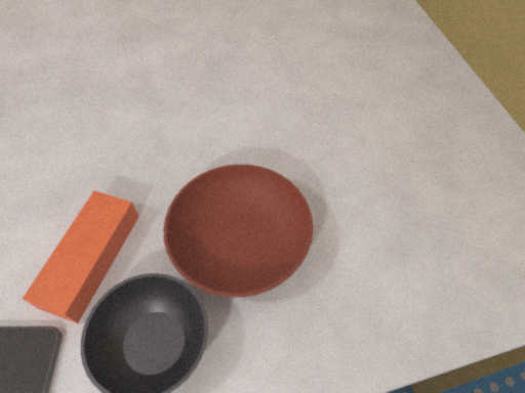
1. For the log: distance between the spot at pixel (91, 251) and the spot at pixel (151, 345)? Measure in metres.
0.101
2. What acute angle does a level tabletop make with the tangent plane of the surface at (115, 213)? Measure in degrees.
0
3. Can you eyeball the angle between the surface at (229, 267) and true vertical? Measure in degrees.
89
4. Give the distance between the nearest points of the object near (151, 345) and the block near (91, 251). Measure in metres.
0.023
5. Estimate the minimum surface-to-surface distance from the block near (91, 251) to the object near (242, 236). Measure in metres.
0.041
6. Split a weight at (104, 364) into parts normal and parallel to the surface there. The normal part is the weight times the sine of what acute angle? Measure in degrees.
33
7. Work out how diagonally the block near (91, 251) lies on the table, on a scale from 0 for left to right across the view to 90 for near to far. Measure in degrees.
71
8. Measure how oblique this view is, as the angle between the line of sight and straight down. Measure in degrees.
32
